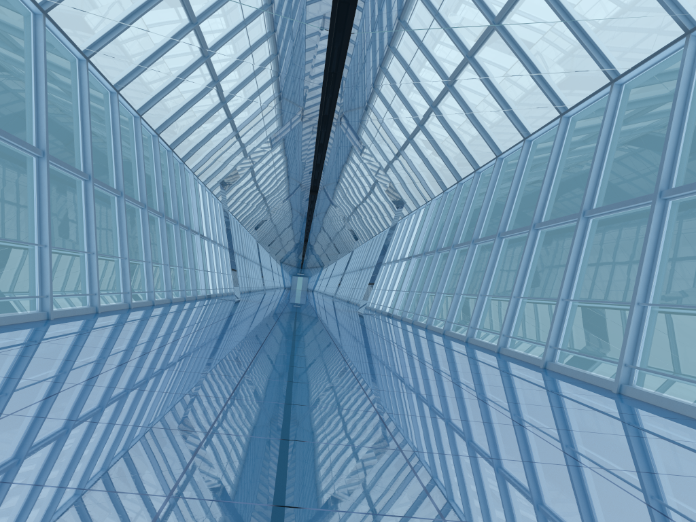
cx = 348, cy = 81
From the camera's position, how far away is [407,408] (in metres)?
4.16

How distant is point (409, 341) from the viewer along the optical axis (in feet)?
34.2

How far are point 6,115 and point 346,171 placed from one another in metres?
26.6

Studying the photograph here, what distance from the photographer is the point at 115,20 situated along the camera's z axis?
8.58 m

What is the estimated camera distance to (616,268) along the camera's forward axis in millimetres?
31812

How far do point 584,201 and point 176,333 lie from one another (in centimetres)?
627

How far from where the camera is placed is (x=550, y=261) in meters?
29.1

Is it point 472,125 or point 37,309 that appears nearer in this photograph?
point 472,125

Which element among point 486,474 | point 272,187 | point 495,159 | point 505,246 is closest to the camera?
point 486,474

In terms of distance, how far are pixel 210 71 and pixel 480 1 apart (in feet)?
16.4

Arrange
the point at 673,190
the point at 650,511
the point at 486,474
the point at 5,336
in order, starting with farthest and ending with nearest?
the point at 673,190, the point at 5,336, the point at 486,474, the point at 650,511

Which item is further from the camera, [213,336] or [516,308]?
[516,308]

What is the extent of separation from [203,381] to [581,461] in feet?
8.85

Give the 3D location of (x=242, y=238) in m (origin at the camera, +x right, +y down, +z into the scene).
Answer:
(-7.51, 11.17, 40.87)

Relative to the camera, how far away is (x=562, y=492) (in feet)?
8.51

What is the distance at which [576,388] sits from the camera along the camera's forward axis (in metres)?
6.26

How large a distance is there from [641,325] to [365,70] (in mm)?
4457

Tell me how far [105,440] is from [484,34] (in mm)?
5723

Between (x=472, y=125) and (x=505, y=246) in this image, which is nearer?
(x=472, y=125)

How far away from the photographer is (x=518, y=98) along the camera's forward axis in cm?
1009

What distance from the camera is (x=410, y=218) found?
23.0 meters

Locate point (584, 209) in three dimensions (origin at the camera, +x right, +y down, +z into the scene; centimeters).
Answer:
(366, 198, 891)

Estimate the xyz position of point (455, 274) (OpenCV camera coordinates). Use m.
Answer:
(5.31, 9.53, 28.38)
